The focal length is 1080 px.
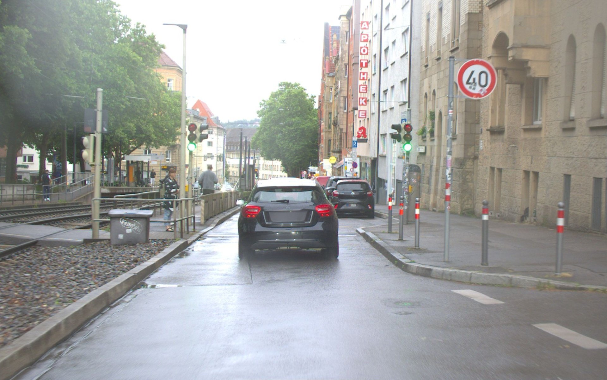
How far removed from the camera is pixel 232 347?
9.75 m

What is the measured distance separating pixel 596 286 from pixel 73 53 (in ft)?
166

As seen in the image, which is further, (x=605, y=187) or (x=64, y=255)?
(x=605, y=187)

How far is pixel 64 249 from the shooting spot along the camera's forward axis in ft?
72.5

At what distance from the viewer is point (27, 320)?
10929 millimetres

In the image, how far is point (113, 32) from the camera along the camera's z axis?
78.0 metres

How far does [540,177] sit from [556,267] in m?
12.7

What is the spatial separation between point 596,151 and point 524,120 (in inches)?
285

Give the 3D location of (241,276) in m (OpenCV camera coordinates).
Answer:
(-0.91, 1.35, 16.36)

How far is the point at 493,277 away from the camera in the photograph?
13.9 metres

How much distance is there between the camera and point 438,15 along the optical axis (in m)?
48.9

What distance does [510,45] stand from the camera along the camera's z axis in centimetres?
2874

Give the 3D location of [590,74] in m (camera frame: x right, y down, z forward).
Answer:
(6.24, -2.40, 23.39)

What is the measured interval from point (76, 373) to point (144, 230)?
13007 mm

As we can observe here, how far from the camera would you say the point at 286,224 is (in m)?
18.2

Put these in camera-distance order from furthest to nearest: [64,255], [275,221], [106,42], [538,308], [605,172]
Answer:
[106,42]
[605,172]
[64,255]
[275,221]
[538,308]

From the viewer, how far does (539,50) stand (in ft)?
86.0

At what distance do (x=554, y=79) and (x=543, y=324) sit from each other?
16.8 meters

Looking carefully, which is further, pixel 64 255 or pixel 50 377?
pixel 64 255

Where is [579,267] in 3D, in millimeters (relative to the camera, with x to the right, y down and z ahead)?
(3956, 1147, 15401)

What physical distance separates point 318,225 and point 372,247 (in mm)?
4484

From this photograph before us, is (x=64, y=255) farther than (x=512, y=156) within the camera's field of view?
No

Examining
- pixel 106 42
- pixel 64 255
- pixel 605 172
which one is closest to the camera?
pixel 64 255
